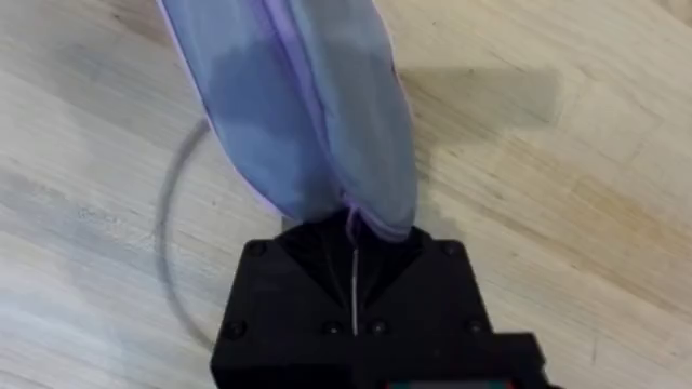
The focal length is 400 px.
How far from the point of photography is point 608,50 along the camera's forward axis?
205 mm

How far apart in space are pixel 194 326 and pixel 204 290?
0.024 metres

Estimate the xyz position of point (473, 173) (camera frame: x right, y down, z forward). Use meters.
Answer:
(0.066, -0.009, 0.215)

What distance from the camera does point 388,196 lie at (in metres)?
0.163

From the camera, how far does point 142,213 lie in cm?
20.9

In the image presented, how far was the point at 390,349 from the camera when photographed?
0.322ft

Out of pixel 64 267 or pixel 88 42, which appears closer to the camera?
pixel 88 42

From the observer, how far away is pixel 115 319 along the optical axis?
22.1cm

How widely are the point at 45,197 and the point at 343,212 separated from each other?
158 mm

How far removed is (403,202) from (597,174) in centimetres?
12.7

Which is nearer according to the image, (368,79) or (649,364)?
(368,79)

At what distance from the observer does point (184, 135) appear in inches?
7.96

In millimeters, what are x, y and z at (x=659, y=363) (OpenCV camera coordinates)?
(194, 110, 249)

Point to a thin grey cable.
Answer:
(163,232)

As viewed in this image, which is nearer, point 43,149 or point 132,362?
point 43,149

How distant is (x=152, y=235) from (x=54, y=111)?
77 millimetres

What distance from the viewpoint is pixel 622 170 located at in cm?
22.0

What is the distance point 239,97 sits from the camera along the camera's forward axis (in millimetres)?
166
